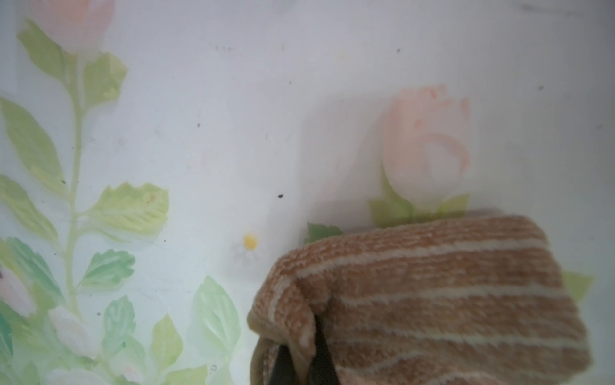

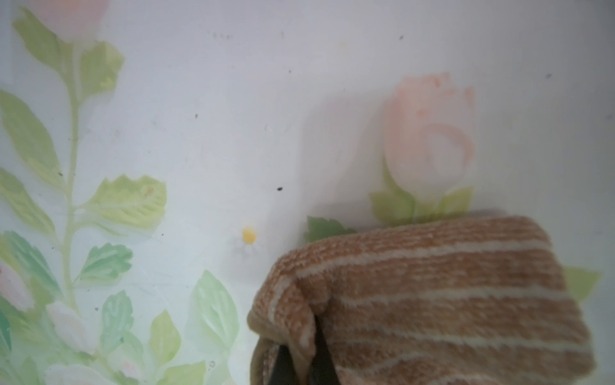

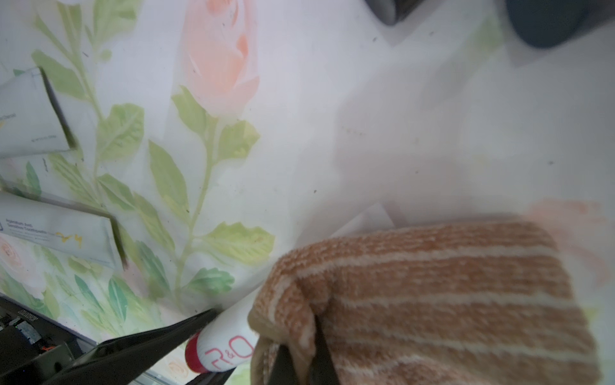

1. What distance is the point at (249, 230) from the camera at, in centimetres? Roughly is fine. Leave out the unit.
13
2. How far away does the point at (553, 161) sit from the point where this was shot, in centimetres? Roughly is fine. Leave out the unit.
7
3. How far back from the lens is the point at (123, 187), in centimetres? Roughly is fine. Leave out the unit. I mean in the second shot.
11
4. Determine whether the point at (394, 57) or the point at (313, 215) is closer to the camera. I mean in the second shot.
point at (394, 57)
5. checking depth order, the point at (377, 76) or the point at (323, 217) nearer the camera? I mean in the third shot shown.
point at (377, 76)
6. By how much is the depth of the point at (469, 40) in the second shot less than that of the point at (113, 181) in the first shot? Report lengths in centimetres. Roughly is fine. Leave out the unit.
4
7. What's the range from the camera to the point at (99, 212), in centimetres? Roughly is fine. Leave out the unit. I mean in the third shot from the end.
12
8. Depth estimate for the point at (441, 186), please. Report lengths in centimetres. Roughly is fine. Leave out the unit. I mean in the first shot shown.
9
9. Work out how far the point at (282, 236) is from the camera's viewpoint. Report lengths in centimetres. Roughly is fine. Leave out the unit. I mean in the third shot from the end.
11
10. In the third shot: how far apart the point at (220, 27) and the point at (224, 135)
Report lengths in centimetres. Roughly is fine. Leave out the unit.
4
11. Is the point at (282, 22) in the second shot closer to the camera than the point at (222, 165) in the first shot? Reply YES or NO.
YES
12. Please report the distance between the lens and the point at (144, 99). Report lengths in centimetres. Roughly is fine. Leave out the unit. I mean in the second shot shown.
9
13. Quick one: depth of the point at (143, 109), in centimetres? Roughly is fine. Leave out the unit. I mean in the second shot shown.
10
